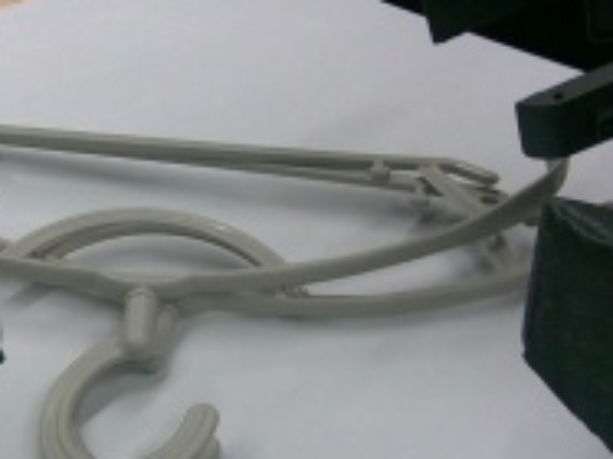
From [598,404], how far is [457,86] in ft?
1.436

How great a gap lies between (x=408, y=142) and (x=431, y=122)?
0.099 ft

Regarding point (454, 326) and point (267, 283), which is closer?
point (267, 283)

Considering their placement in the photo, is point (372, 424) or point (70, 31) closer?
point (372, 424)

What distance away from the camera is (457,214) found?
1.277 feet

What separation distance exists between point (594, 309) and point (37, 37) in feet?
1.549

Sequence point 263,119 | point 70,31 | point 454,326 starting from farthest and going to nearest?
1. point 70,31
2. point 263,119
3. point 454,326

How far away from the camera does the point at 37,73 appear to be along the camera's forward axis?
44.1 centimetres

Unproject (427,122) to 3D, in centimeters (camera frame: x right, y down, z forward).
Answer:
(7.5, -6.8, 46.3)

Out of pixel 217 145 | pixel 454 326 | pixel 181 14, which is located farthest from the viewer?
pixel 181 14

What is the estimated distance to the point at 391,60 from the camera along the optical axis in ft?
1.727

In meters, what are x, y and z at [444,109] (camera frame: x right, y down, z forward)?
(0.088, -0.080, 0.481)

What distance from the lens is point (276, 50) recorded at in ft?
1.686

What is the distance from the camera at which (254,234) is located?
1.161 feet

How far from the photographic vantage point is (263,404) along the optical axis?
0.277 metres

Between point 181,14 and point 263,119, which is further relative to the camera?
point 181,14

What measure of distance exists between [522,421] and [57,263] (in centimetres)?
19.8

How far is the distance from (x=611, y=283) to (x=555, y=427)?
22.5 centimetres

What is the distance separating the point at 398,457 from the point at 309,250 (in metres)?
0.113

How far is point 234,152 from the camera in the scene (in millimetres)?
366

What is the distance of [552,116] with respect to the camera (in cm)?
22.6

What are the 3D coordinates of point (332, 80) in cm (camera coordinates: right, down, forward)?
(1.6, -10.3, 49.0)

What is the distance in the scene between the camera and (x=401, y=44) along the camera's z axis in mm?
553
